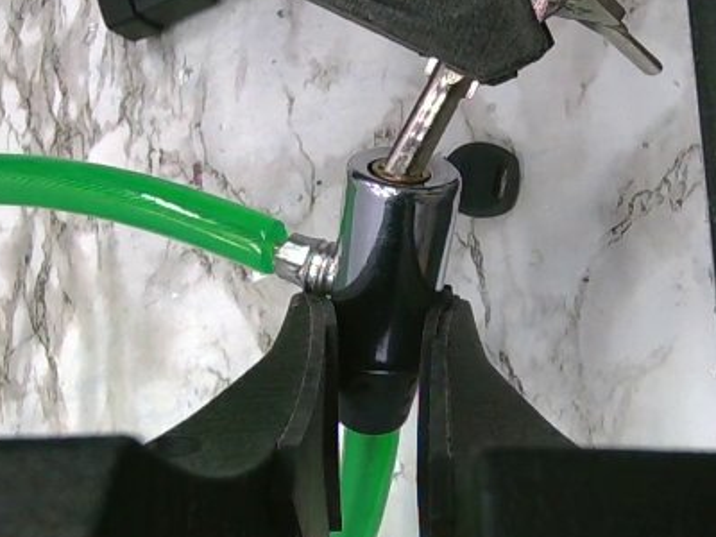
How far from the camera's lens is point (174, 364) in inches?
12.45

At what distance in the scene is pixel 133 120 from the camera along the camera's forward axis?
13.28 inches

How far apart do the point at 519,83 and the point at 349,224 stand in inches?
5.69

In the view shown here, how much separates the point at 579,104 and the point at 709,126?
0.043 metres

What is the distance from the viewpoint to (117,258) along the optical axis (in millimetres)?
336

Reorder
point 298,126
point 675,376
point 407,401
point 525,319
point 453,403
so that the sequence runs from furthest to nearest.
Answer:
1. point 298,126
2. point 525,319
3. point 675,376
4. point 407,401
5. point 453,403

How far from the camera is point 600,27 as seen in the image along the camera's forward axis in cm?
12.9

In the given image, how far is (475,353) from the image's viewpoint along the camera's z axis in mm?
109

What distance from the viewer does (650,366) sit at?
0.721ft

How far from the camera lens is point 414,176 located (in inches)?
4.90

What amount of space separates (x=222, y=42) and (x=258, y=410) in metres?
0.259

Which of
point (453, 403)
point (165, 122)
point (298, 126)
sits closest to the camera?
point (453, 403)

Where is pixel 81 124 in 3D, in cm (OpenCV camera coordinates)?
(-13.5, -7.1, 35.4)

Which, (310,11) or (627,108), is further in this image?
(310,11)

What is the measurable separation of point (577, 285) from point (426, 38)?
142 mm

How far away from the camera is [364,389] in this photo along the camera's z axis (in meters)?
0.139

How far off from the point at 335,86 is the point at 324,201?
47 mm

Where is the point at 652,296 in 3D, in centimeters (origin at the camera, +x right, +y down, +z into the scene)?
(9.6, 0.9, 22.1)

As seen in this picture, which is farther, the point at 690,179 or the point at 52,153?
the point at 52,153

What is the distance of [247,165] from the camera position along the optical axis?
0.303 m

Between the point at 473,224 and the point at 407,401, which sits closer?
the point at 407,401

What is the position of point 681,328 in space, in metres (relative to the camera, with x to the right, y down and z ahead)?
(0.103, 0.019, 0.216)

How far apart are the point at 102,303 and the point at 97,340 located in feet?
0.058
